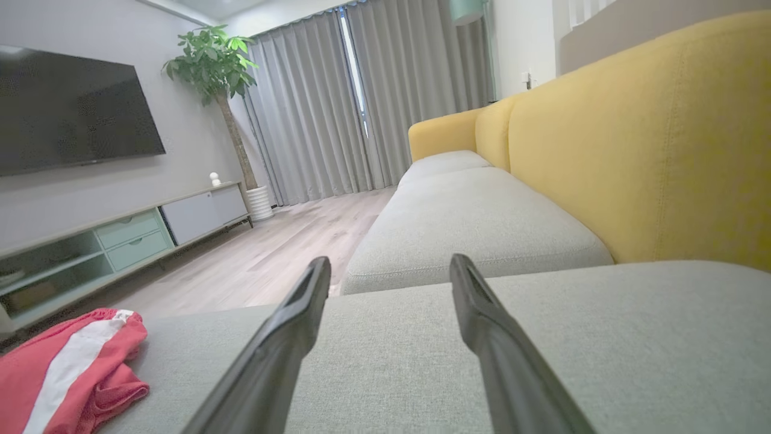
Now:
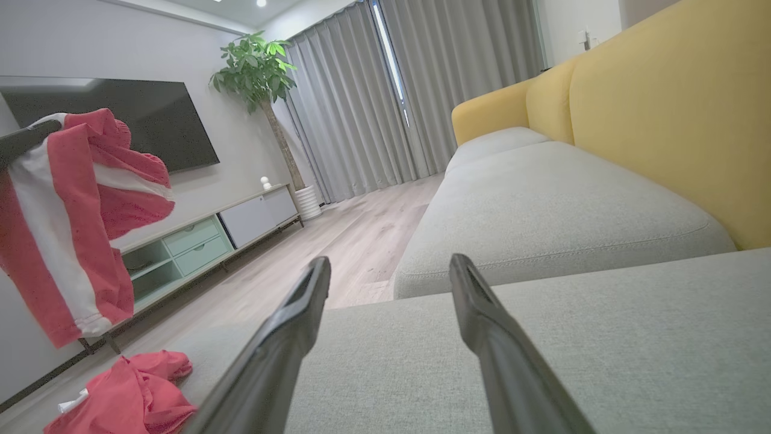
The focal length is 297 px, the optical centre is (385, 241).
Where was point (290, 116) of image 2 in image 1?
[247, 113]
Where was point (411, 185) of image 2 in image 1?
[367, 195]
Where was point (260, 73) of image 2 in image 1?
[219, 67]
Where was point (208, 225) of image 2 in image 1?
[148, 218]
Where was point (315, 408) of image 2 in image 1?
hidden
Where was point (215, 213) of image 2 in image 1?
[157, 206]
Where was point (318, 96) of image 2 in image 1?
[279, 97]
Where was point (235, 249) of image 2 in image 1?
[175, 246]
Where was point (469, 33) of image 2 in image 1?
[429, 58]
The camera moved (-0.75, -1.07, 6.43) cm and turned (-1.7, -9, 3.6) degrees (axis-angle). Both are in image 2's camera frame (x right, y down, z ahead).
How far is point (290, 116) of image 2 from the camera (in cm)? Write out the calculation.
Same point in image 1: (247, 113)
Lens distortion: small
With the camera's turn undone = (247, 113) rotated by (1.7, 9, -3.6) degrees = (291, 118)
Shift in y = 118 - 116 = 2 px, too small to triangulate
Estimated depth ~ 377.2 cm
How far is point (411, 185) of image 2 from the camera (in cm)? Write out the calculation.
Same point in image 1: (367, 195)
Lens distortion: small
With the camera's turn undone = (367, 195) rotated by (1.7, 9, -3.6) degrees = (411, 186)
Shift in y = 186 - 185 = 1 px, too small to triangulate
Estimated depth ~ 328.3 cm
